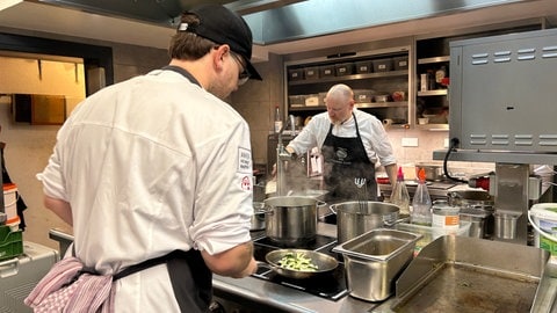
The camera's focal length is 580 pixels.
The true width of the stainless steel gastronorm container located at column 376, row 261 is 0.6 ft.
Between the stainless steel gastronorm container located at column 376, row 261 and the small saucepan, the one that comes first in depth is the stainless steel gastronorm container.
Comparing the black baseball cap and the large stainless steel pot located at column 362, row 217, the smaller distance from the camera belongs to the black baseball cap.
